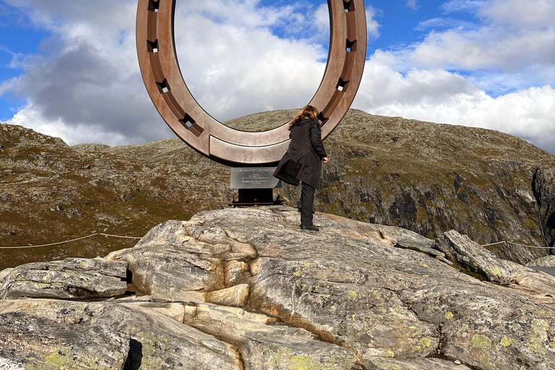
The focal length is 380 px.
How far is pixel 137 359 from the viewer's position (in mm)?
4906

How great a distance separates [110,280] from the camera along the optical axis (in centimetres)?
770

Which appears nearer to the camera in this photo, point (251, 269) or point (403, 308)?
point (403, 308)

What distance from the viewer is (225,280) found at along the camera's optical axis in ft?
26.7

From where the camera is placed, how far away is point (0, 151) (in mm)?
59250

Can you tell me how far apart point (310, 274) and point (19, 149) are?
69322 mm

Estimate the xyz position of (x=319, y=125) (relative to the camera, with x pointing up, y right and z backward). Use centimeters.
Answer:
(175, 122, -1111)

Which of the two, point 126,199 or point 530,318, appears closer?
point 530,318

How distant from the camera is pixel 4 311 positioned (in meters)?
5.93

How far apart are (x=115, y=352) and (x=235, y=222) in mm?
6860

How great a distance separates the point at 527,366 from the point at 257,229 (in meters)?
6.64

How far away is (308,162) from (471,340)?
600cm

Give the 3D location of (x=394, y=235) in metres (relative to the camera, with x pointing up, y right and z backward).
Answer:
(-1.86, 4.32, -13.99)

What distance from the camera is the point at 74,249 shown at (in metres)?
30.7

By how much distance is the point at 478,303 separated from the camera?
658cm

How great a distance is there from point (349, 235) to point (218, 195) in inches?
1420

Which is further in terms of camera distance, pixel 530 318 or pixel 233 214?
pixel 233 214

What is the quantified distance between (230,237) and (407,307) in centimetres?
487

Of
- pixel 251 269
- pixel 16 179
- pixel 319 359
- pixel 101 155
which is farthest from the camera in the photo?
pixel 101 155

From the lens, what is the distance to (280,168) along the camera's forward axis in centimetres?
1100

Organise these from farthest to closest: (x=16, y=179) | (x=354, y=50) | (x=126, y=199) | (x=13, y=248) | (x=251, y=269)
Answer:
(x=16, y=179)
(x=126, y=199)
(x=13, y=248)
(x=354, y=50)
(x=251, y=269)

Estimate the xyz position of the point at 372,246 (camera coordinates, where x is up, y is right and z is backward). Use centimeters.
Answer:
(-166, 258, -1029)

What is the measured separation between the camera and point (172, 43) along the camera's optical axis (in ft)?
50.3
